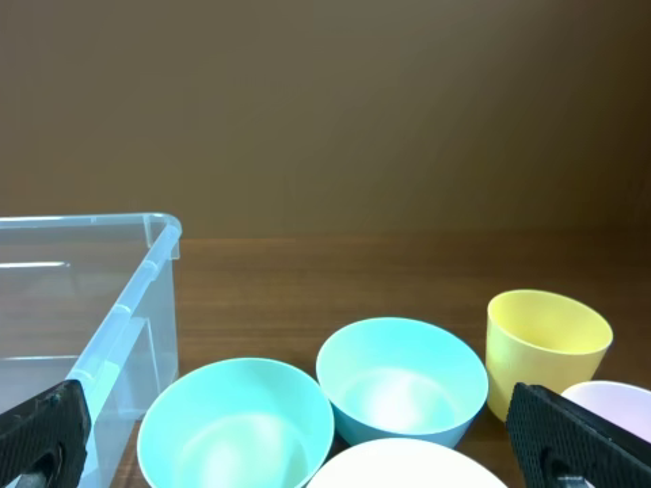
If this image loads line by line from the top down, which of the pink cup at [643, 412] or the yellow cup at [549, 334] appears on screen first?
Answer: the yellow cup
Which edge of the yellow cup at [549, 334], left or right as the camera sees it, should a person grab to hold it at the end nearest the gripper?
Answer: left
